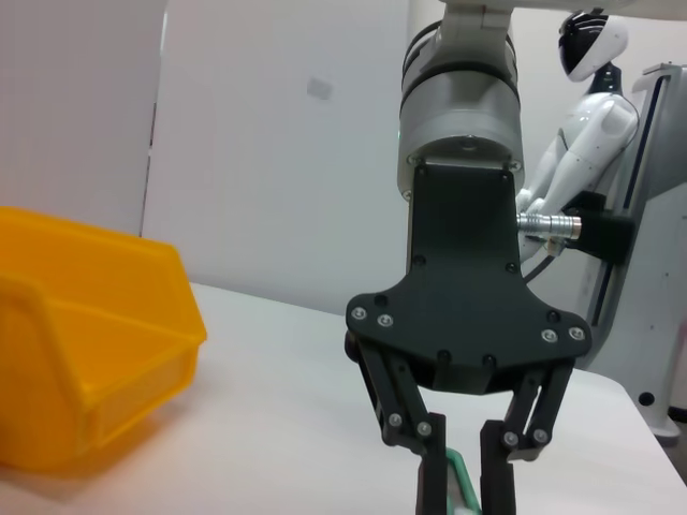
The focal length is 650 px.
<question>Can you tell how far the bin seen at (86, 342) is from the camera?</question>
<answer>About 19.1 inches</answer>
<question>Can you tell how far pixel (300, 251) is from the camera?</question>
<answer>About 32.3 inches</answer>
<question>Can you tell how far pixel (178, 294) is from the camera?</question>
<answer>About 18.4 inches</answer>
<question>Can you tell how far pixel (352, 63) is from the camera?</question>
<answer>About 30.5 inches</answer>
